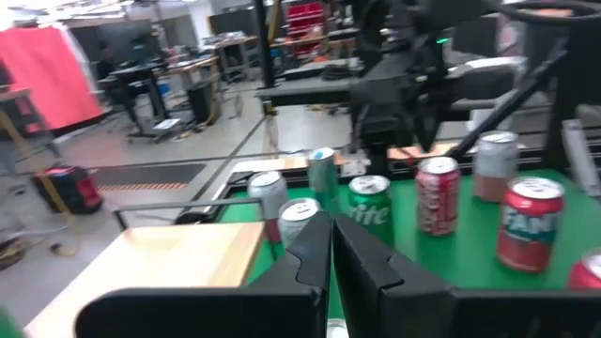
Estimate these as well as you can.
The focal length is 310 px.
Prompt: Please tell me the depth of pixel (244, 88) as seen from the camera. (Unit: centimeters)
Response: 577.7 cm

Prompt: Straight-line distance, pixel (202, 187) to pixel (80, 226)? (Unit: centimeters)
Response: 97.1 cm

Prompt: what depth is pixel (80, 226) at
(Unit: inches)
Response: 93.8 in

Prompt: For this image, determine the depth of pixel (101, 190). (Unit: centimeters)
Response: 292.8 cm

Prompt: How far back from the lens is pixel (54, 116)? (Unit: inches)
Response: 169.3 in

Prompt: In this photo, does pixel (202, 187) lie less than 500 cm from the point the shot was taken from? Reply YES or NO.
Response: YES

